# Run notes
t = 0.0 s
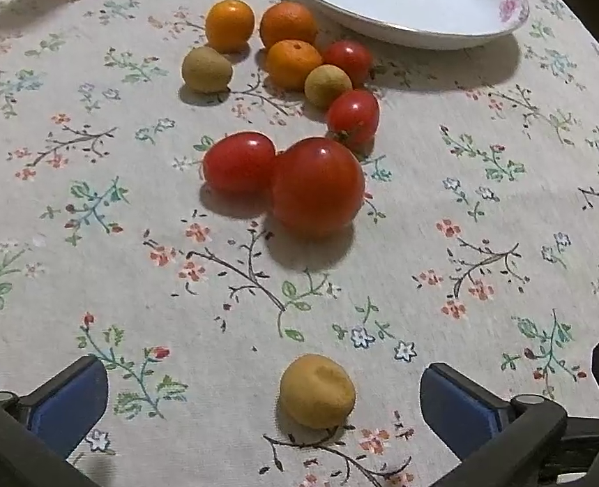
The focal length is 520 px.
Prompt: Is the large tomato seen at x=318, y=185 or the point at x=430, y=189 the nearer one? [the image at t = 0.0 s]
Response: the large tomato seen at x=318, y=185

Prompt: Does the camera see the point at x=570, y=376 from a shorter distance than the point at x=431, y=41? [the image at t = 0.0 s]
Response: yes

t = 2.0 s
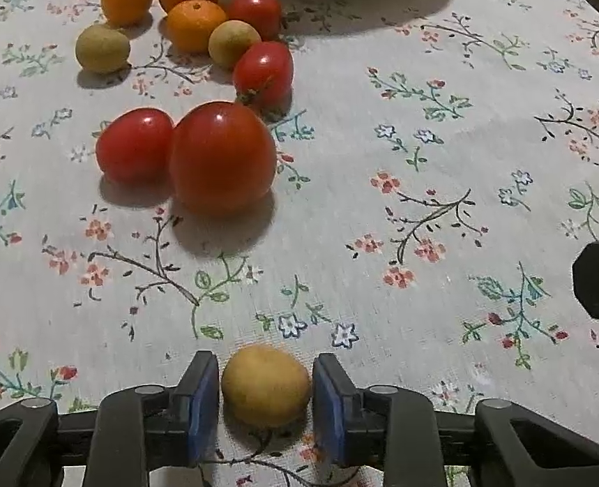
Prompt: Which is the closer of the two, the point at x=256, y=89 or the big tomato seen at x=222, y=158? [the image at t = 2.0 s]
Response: the big tomato seen at x=222, y=158

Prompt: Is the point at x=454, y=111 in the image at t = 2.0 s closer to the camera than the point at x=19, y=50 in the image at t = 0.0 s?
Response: yes

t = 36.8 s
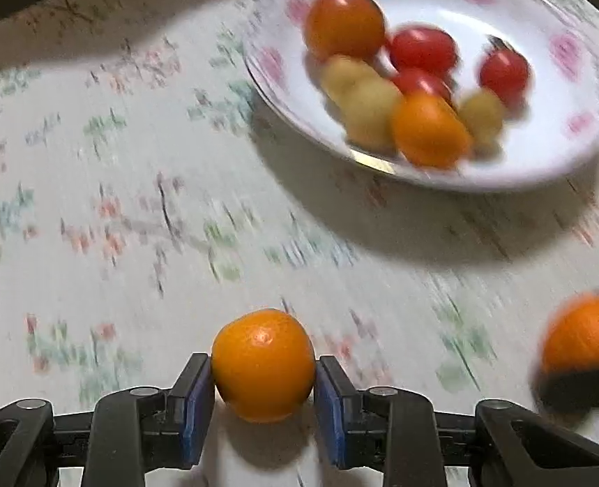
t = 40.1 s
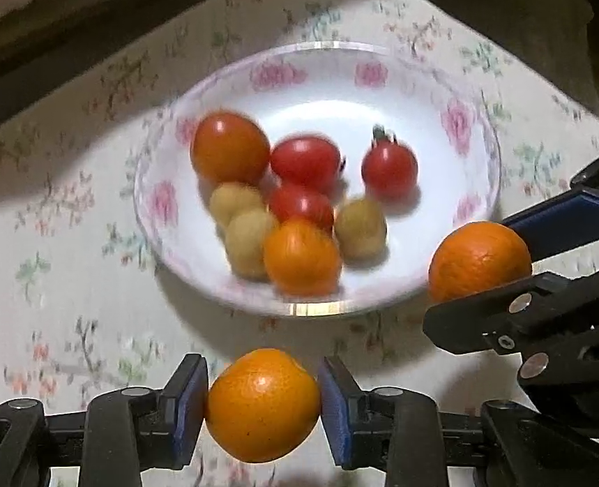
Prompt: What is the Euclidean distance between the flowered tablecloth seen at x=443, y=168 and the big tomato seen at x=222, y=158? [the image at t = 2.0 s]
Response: 3.9in

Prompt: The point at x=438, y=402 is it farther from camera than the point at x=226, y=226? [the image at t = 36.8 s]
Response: no

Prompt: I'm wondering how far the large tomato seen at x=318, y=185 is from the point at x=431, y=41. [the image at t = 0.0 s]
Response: 6.2in

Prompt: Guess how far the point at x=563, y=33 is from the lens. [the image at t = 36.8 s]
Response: 9.6in

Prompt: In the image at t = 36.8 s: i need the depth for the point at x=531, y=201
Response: 8.6in

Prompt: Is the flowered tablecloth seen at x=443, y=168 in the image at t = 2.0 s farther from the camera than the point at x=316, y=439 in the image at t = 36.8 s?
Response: yes

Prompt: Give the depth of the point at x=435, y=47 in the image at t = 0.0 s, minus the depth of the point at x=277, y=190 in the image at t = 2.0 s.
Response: 4.0in

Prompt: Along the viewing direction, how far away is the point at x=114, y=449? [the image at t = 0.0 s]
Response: 6.6in

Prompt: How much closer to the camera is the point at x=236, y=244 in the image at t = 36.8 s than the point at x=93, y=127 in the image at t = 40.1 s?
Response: 5.0in

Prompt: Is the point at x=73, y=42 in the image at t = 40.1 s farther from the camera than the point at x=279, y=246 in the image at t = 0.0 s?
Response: yes

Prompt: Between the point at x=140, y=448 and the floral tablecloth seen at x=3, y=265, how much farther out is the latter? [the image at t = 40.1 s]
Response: 6.7in

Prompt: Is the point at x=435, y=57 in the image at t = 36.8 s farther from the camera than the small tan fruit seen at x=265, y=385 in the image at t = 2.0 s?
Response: yes

